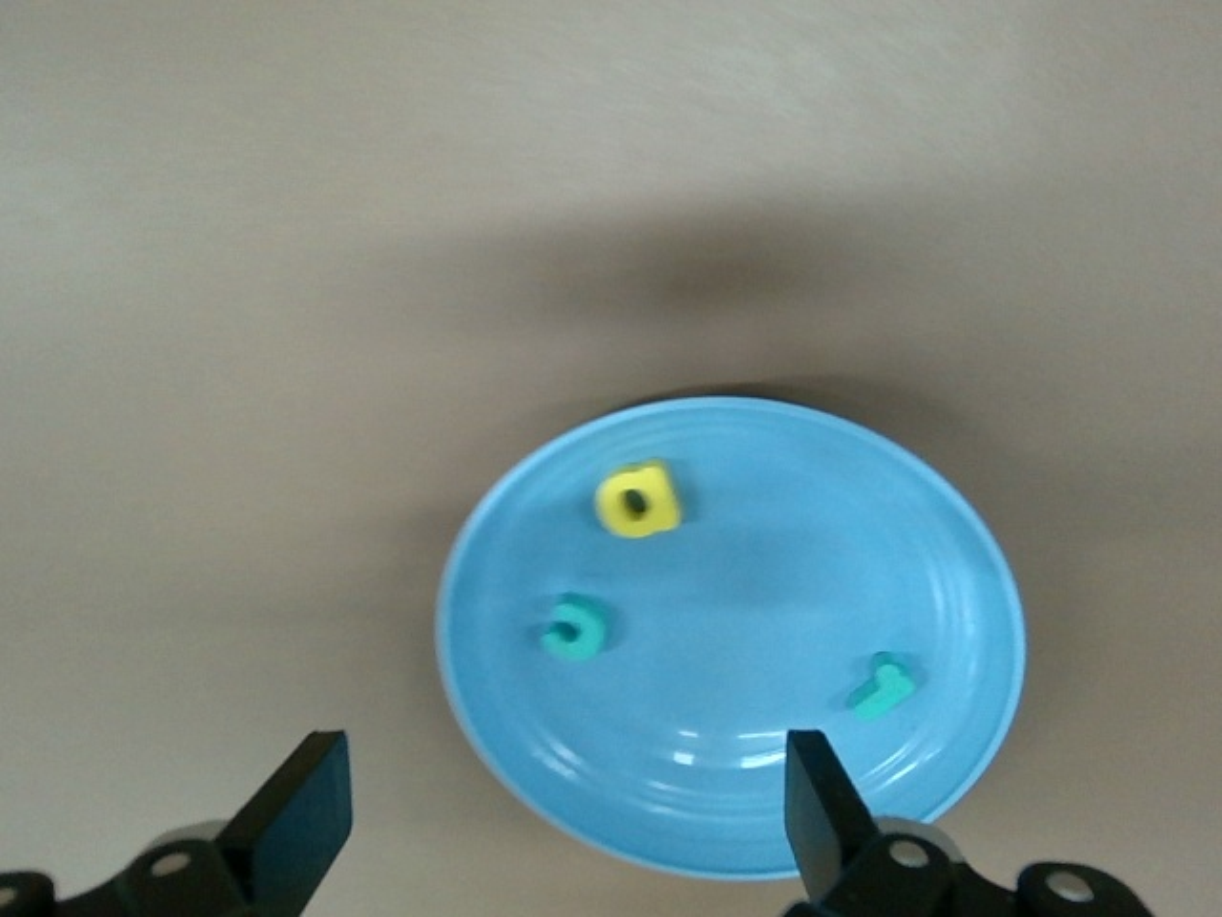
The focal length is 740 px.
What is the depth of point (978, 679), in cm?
25.3
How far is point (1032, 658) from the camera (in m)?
0.265
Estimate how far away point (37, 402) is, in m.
0.275
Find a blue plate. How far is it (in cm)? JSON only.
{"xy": [829, 591], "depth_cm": 25.9}
